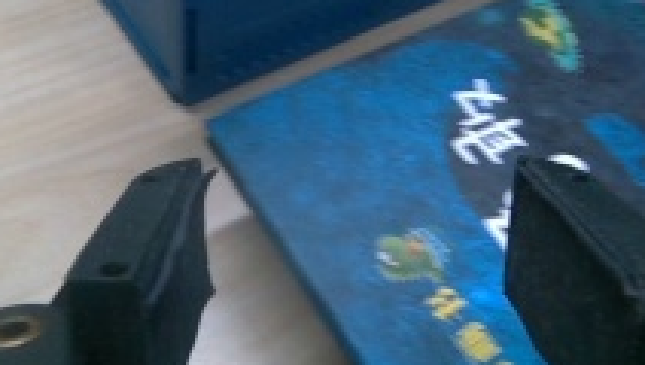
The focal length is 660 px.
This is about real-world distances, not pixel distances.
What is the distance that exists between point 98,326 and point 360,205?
0.087m

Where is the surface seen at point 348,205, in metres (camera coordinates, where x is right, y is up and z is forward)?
(0.006, -0.005, 0.150)

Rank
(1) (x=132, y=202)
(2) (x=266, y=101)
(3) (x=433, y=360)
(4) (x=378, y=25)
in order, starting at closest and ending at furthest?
(1) (x=132, y=202)
(3) (x=433, y=360)
(2) (x=266, y=101)
(4) (x=378, y=25)

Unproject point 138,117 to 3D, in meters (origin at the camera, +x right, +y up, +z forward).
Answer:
(-0.056, 0.020, 0.199)

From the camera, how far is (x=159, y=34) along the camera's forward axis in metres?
0.192

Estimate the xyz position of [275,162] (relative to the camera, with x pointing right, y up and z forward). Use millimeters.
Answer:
(-11, 5, 153)

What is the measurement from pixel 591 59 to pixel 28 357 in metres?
0.169

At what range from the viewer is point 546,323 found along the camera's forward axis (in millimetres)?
92

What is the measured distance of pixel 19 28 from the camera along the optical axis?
210mm

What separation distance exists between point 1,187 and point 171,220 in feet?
0.384

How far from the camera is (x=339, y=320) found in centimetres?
13.5

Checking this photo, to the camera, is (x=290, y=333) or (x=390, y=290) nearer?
(x=390, y=290)

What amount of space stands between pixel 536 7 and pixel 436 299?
0.100 meters

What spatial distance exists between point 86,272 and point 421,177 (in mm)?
99

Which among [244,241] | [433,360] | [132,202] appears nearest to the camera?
[132,202]

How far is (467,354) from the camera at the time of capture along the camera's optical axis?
0.135 metres

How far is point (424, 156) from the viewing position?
160 mm

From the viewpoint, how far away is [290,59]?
0.221 meters

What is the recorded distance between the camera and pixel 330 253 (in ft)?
0.468

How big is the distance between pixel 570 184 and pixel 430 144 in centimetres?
7.1

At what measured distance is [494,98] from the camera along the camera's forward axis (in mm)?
172

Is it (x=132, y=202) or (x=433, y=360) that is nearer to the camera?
(x=132, y=202)

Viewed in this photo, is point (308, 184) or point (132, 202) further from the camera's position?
point (308, 184)
